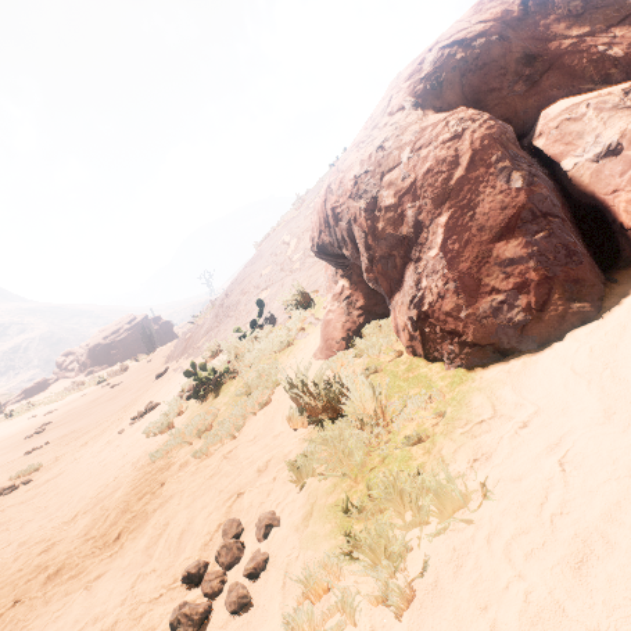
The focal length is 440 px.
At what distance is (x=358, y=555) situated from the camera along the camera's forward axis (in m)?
2.15

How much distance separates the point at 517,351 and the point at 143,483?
12.6 feet

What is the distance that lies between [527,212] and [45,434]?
1395 centimetres

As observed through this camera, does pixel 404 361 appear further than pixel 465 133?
Yes

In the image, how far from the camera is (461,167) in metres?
3.22

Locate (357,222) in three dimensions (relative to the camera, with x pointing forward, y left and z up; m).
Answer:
(3.78, -0.33, 0.79)

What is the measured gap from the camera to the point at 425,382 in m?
3.27

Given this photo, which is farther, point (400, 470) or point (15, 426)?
point (15, 426)

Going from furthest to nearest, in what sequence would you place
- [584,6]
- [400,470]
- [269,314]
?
[269,314]
[584,6]
[400,470]

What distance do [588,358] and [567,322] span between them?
14.7 inches

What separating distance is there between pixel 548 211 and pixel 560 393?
4.09 ft

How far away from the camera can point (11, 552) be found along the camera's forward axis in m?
4.38

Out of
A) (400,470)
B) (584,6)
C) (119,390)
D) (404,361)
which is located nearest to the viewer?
(400,470)

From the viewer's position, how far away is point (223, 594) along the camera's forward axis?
7.73 ft

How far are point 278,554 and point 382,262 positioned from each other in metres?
2.28

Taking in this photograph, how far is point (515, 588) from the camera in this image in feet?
5.41

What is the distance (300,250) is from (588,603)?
7.97 meters

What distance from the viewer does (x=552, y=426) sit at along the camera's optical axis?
90.2 inches

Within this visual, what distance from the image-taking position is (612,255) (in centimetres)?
310

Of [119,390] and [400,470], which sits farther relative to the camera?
[119,390]

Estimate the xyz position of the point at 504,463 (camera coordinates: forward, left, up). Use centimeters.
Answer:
(222, -87, -69)

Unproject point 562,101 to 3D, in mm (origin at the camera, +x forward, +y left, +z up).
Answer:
(3428, -1773, 1565)

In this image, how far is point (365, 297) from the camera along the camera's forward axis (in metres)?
4.71
